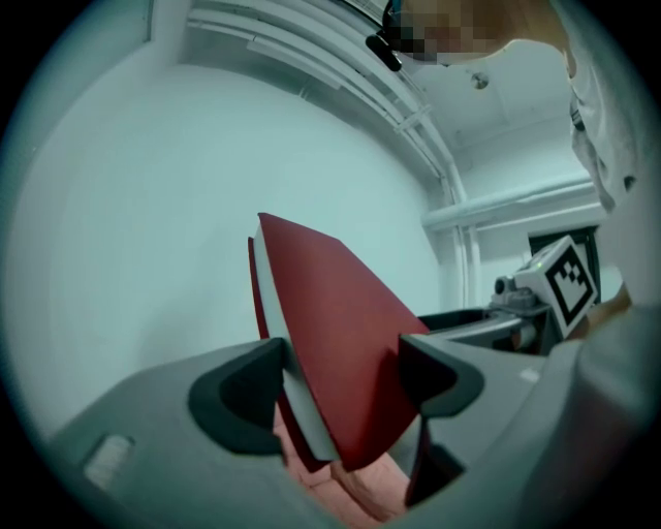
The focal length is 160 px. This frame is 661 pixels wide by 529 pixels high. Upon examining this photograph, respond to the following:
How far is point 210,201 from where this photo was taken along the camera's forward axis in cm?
53.9

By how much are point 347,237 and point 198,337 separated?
0.91 metres

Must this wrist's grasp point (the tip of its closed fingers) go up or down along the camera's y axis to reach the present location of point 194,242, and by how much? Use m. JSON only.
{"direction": "up", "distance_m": 0.144}

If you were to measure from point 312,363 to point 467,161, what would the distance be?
250.8cm

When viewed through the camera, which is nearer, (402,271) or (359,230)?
(359,230)

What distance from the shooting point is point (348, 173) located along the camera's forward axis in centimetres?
103.4

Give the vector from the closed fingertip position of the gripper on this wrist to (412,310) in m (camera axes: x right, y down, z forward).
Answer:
(0.695, 0.367, 1.215)

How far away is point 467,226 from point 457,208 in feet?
1.26

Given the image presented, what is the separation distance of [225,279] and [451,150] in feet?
8.85

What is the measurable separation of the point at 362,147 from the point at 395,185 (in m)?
0.48

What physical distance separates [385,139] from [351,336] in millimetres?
2075

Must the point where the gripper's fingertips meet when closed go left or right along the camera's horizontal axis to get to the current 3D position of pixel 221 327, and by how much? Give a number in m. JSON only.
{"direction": "left", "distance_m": 0.467}

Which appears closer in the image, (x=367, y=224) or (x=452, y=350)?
(x=452, y=350)

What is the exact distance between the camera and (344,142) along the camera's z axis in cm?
105.6

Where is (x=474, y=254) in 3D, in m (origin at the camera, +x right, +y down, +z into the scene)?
(1.492, -0.111, 1.360)

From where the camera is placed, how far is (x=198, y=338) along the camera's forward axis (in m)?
0.46

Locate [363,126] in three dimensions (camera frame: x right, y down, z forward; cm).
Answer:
(26.7, -138.2, 124.5)

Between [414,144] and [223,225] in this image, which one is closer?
[223,225]

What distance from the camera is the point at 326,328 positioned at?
0.278 feet

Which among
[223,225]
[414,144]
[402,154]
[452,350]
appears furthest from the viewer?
[402,154]

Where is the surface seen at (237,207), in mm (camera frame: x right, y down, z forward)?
(-445, -260, 608)

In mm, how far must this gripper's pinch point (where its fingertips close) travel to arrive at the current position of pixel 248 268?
636

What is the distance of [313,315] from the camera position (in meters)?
0.09

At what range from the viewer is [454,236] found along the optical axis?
154.7 cm

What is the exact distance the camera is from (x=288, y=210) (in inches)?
29.68

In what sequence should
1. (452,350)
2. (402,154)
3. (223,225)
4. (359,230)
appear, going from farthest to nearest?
(402,154) > (359,230) > (223,225) > (452,350)

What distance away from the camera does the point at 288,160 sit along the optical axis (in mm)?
773
